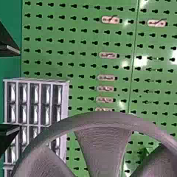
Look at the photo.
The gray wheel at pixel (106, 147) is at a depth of 23 centimeters.
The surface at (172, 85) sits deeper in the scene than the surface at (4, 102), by 15 centimeters.
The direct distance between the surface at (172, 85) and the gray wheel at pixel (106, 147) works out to 62 centimeters.
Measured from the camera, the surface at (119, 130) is 23 centimeters away.
